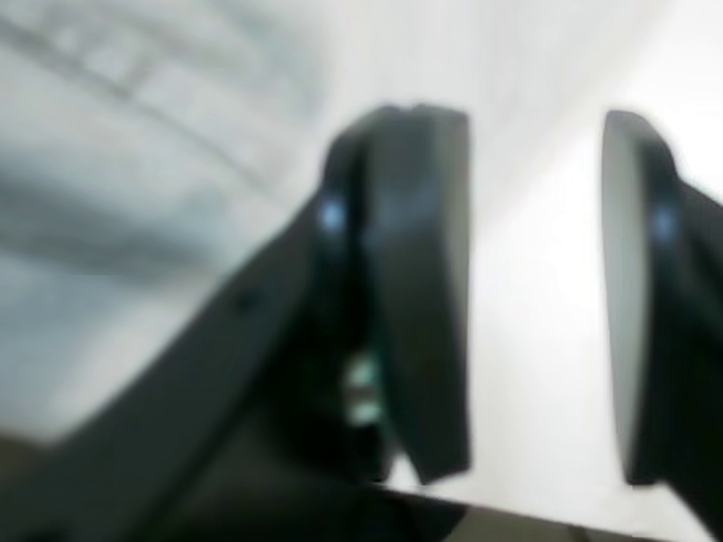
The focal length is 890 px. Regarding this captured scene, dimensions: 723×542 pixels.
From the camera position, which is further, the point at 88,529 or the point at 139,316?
the point at 139,316

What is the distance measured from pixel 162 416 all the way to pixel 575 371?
0.119m

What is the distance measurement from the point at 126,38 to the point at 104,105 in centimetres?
1.1

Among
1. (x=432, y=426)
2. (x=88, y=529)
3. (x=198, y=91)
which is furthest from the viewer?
(x=198, y=91)

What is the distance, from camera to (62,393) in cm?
16.0

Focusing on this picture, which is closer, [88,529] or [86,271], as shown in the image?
[88,529]

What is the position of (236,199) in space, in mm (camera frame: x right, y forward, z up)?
(-20, 157, 12)

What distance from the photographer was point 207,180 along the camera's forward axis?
0.155m

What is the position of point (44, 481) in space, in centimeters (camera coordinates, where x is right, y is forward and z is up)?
(-2.2, 7.0, -1.5)

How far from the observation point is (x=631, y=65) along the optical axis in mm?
164

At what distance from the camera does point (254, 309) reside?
0.088 metres

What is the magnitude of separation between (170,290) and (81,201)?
20 millimetres

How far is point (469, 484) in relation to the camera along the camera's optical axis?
0.179m

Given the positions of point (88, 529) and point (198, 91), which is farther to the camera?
point (198, 91)

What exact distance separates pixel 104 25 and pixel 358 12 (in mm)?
40

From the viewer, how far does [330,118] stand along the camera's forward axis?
15.6 centimetres

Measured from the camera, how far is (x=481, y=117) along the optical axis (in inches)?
6.35

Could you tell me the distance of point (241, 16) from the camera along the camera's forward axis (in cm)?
15.0

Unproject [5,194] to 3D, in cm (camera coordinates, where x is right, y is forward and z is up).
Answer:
(-5.4, 15.1, 1.2)

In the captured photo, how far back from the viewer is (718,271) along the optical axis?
0.082m

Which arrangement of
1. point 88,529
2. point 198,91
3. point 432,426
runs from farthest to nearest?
point 198,91 → point 432,426 → point 88,529

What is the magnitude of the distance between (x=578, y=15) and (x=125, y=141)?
82 millimetres

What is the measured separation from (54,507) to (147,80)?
0.318ft
